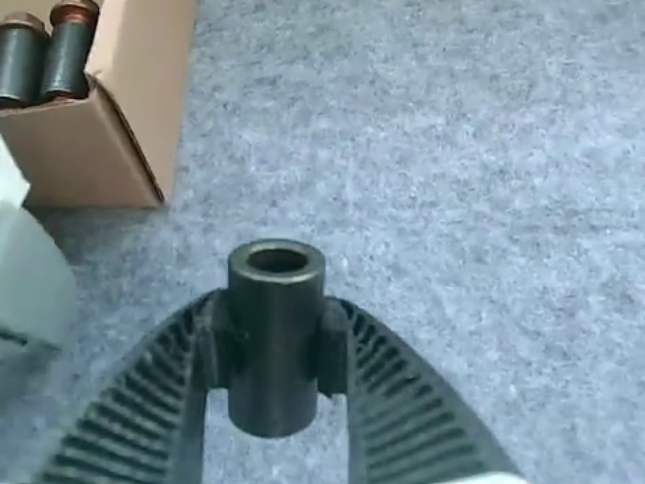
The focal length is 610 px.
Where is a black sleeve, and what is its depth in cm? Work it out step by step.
Position in the image: (276, 329)
Edge pixels: (270, 438), (278, 238)
Span in the image = √((278 - 270)² + (438 - 238)²) = 200 px
Real span ≈ 4.0 cm
Distance from the camera = focal length × real span / span in the image = 610 × 4.0 / 200 = 12.2 cm
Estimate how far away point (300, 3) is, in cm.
25.5
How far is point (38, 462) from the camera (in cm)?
8.0
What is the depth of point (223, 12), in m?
0.253
